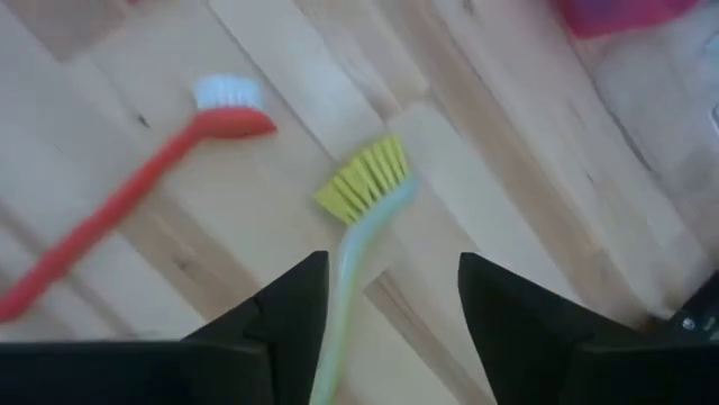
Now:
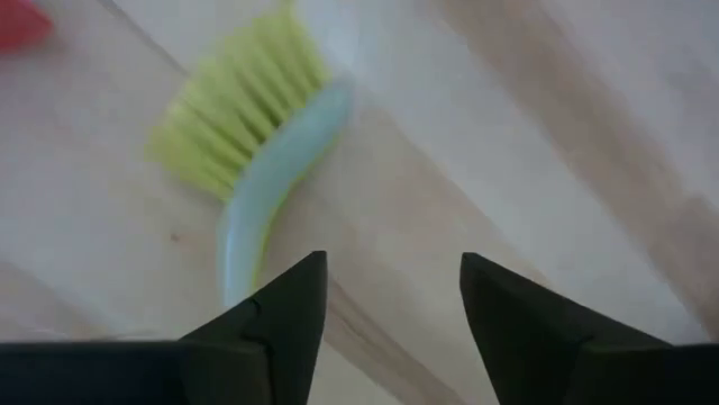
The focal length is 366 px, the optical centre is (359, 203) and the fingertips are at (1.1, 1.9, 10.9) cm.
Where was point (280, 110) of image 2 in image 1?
[385, 187]
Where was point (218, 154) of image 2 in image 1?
[351, 203]
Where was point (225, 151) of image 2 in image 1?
[355, 202]
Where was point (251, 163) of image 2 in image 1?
[367, 211]
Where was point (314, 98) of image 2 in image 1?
[402, 183]
